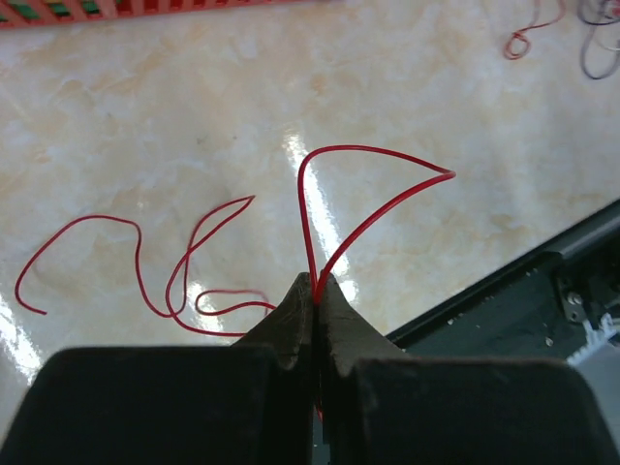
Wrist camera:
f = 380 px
Point (511, 204) further away than point (260, 255)? Yes.
Report the point-to-point distance between point (68, 125) and point (260, 255). 5.6 inches.
Is it more than 20 inches from the camera to point (204, 131)? No.
Guess how far point (201, 135) is from the lens. 9.9 inches.
How far would I have to move to get from point (511, 204) to point (201, 90) in a straight line? 11.5 inches.
What's the camera's distance to point (201, 90)? 9.8 inches.
